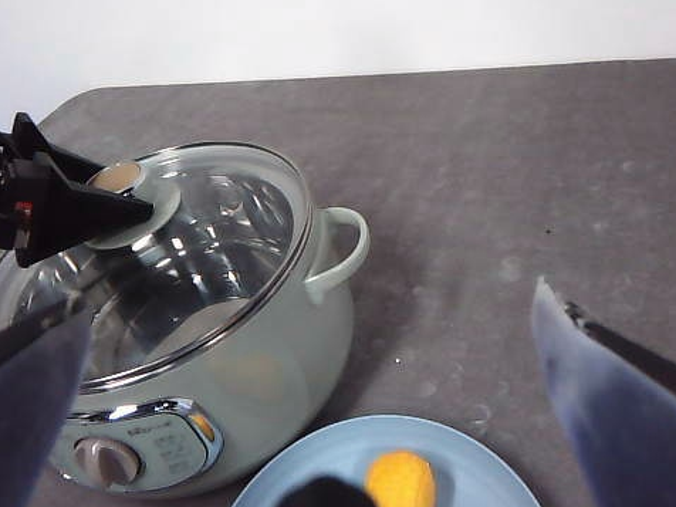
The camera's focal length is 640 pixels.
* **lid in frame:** Yes.
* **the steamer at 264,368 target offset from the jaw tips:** 0.031 m left / 0.169 m down / 0.206 m forward.
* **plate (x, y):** 497,475
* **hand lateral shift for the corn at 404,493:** 0.050 m right.
